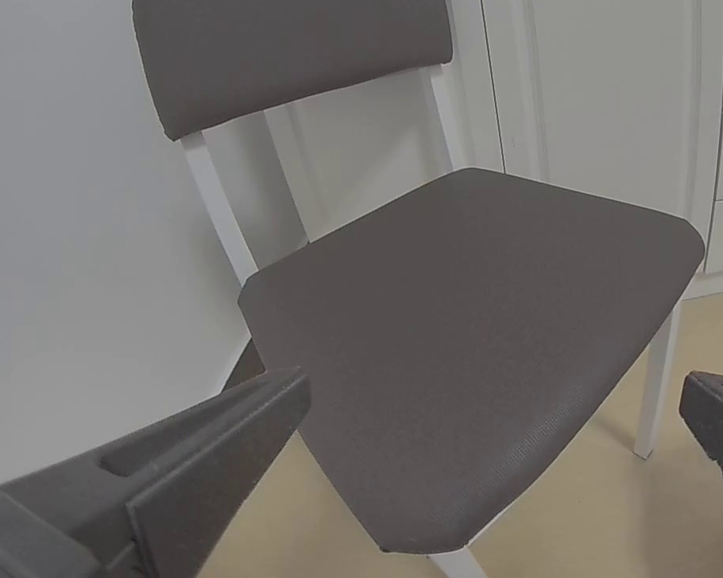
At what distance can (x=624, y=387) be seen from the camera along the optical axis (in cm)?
67.1

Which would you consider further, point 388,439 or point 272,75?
point 272,75

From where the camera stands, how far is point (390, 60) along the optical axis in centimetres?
46.8

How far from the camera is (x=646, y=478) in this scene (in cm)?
53.5

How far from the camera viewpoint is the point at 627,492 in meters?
0.535

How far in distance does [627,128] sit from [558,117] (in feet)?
0.406

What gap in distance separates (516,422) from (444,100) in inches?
18.19

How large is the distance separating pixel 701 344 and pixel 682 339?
0.141ft

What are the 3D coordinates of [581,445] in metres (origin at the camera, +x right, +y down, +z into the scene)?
(0.344, 0.283, 0.628)

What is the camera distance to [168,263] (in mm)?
772

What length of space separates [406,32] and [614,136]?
0.386 meters

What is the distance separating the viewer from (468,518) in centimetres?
22.2

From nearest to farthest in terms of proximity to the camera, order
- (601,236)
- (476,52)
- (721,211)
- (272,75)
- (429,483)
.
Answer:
(429,483), (601,236), (272,75), (476,52), (721,211)

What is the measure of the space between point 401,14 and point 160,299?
0.622 metres

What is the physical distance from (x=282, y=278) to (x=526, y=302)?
0.266 m

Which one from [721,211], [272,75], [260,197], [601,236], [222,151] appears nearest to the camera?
[601,236]

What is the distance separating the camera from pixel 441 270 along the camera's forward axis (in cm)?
39.4

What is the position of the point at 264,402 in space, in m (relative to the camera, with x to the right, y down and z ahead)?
(-0.020, 0.024, 0.089)

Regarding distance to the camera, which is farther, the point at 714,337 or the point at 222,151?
the point at 222,151

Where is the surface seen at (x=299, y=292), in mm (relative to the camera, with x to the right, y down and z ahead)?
(-64, 4, 440)

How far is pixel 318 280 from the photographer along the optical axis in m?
0.447

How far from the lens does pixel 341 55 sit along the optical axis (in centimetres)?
43.6

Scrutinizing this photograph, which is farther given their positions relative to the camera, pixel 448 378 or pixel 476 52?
pixel 476 52
